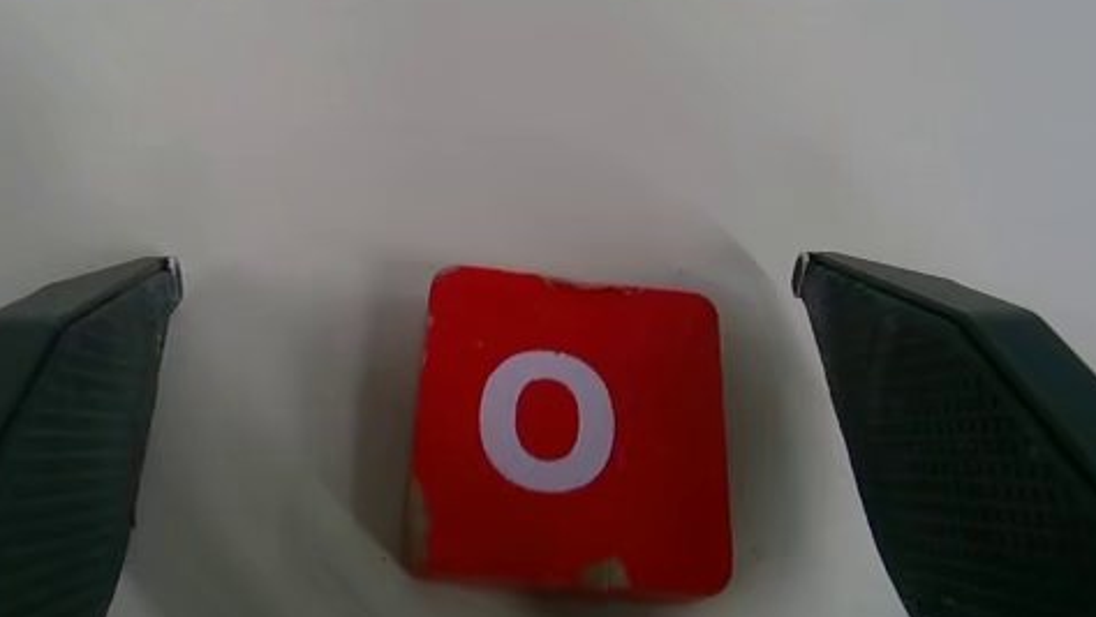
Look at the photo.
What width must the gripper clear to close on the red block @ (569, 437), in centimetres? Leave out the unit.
3.2

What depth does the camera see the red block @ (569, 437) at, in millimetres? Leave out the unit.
91

